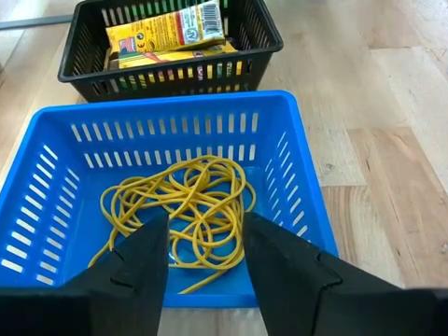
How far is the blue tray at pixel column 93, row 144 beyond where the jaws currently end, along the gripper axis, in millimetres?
About 96 mm
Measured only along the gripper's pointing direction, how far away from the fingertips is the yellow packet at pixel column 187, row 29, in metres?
About 0.159 m
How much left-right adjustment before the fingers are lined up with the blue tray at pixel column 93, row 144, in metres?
Left 0.067 m
